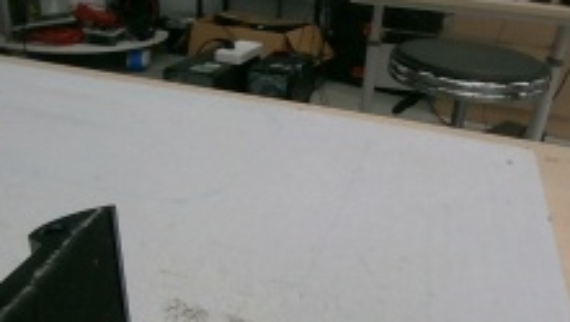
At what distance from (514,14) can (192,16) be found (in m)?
2.345

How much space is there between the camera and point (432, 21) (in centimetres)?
265.9

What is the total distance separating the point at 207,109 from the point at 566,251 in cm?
29.4

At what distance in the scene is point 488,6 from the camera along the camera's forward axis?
138.8cm

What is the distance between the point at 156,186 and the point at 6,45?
2.783m

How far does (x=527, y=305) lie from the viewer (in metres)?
0.250

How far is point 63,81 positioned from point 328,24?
2.574 m

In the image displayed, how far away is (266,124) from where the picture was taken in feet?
1.482

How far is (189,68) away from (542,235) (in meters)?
1.513

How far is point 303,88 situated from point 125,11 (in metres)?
1.614

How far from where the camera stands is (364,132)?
451mm

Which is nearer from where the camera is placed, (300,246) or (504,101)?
(300,246)

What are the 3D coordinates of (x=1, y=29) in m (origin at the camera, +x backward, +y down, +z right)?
(-2.848, -0.640, -1.390)

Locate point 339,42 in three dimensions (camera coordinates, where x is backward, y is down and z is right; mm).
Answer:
(-2956, -607, 283)

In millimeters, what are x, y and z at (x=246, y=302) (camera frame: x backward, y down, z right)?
(-239, 62, -17)

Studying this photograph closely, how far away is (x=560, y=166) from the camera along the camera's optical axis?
0.466m

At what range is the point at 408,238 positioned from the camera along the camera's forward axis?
0.300 m

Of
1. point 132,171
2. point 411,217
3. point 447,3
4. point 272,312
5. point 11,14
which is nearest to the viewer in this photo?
point 272,312

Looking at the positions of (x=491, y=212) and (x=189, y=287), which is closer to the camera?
(x=189, y=287)

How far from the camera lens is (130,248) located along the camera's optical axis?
0.274m

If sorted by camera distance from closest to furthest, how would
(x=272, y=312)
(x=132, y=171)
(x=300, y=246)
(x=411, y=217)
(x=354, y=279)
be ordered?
(x=272, y=312)
(x=354, y=279)
(x=300, y=246)
(x=411, y=217)
(x=132, y=171)

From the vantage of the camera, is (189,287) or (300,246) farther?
(300,246)

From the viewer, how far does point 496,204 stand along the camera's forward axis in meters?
0.345
